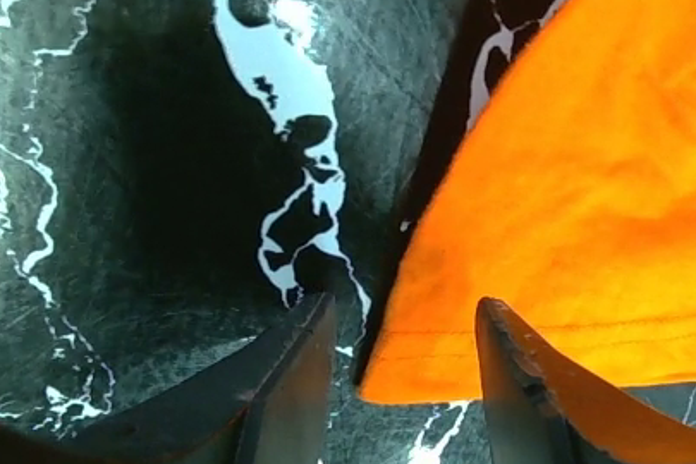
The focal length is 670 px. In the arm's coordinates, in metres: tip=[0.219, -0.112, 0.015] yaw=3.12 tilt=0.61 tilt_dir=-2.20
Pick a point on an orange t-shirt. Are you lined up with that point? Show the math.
Orange t-shirt: pixel (683, 157)
Where the gripper would land, going straight down: (392, 307)
Offset right in the picture ~ 0.078 m
Offset up in the picture ~ 0.030 m
Picture right, in the arm's axes = (cos(yaw), sin(yaw)) = (cos(3.12), sin(3.12)) = (-1.000, 0.022)
Picture up, in the arm's axes = (-sin(yaw), cos(yaw)) = (-0.022, -1.000)
Move = offset right * picture right + offset up * picture up = 0.078 * (-1.000, 0.022) + 0.030 * (-0.022, -1.000) = (-0.079, -0.028) m
Goal = tip + move = (0.219, -0.112) + (-0.079, -0.028) = (0.140, -0.140) m
Distance to move = sqrt((-0.079)**2 + (-0.028)**2) = 0.084 m
Lined up (within 0.02 m)? 0.084 >= 0.02, so no
